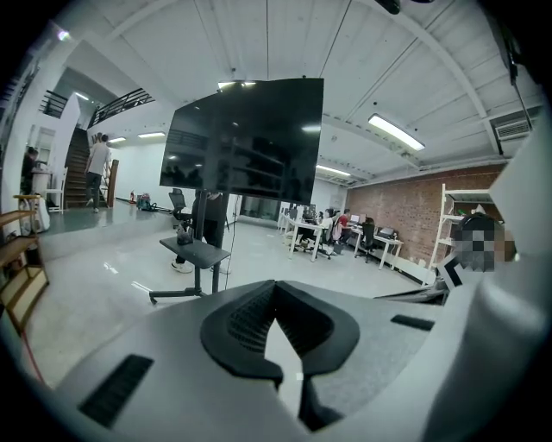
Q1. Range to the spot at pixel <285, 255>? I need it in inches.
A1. 107.8 inches

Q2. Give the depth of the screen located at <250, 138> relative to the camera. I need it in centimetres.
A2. 61.2 centimetres

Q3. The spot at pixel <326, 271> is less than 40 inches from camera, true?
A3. No

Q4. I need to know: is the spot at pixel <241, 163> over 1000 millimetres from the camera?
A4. No

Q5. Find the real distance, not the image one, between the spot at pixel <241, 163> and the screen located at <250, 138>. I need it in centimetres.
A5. 14.1 centimetres

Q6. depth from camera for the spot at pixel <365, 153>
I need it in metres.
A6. 2.858 metres

